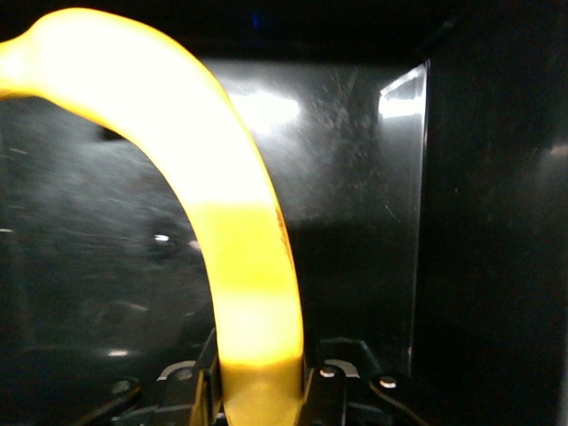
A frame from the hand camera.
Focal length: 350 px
Find the distance between the glossy box floor at (355, 177) and the camera.
[A] 192 millimeters
[B] 118 millimeters
-> [A]
Find the depth of the point at (96, 356).
[A] 196 millimeters
[B] 285 millimeters
-> [A]
Say which is more distant from the camera: the point at (136, 98) or the point at (391, 302).
[A] the point at (391, 302)
[B] the point at (136, 98)
-> [A]
Is the banana at (223, 223) further back in the scene than the point at (365, 311)?
[A] No
[B] Yes
-> [A]
Which lies at a shorter distance from the camera: the point at (511, 226) or the point at (274, 178)?
[A] the point at (511, 226)
[B] the point at (274, 178)
-> [A]
Can you tell how far the point at (534, 300) is from the camera?
[A] 210 millimeters
[B] 123 millimeters
[C] 42 millimeters
[D] 72 millimeters
-> [B]
